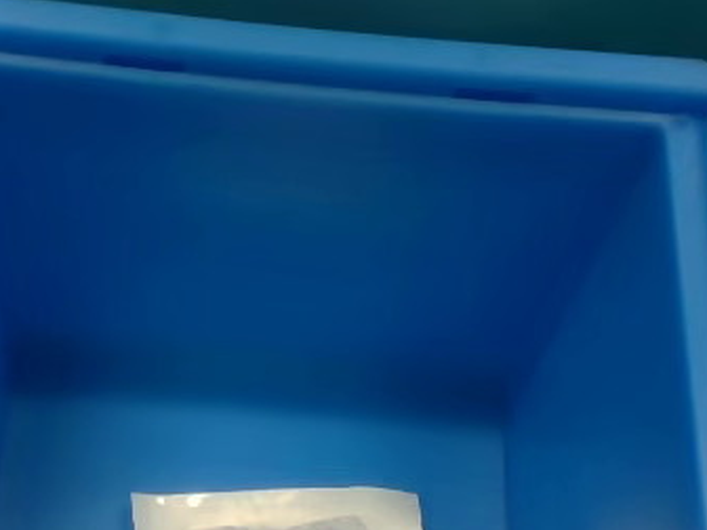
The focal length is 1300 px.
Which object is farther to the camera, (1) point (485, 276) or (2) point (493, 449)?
(2) point (493, 449)

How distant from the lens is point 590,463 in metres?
0.273

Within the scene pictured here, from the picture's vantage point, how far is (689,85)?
24.7 cm

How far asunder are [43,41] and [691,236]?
0.397ft

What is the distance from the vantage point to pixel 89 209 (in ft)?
0.889

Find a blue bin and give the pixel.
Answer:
(590, 419)

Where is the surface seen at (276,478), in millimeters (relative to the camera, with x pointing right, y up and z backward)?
(-19, -54, -325)

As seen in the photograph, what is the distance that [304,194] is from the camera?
267 millimetres

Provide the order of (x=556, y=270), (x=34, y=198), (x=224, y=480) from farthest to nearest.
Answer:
(x=224, y=480) → (x=556, y=270) → (x=34, y=198)

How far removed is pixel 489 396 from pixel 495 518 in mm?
31

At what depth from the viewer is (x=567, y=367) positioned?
0.294m

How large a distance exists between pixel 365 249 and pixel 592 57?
0.065 meters

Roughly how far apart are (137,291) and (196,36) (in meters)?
0.084

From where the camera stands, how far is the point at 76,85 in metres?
0.236

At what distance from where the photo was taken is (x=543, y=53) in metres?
0.246

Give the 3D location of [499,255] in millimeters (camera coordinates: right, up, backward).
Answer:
(32, 2, -287)

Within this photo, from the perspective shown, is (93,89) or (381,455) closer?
(93,89)

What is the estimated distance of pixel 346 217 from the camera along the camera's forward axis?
0.274m
